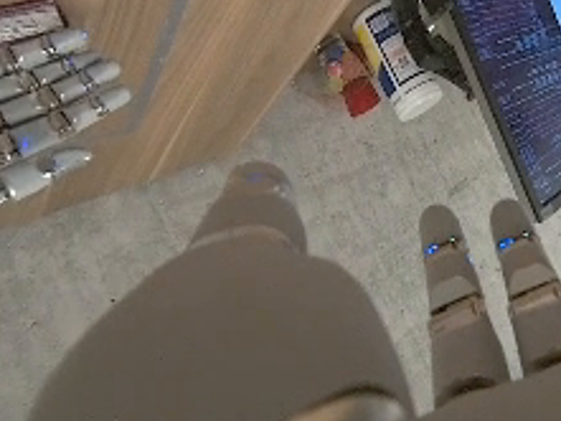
depth reading for point (483, 135) (meters): 1.51
depth reading for point (328, 140) (meters): 1.25
depth reading for point (112, 211) (meters): 1.03
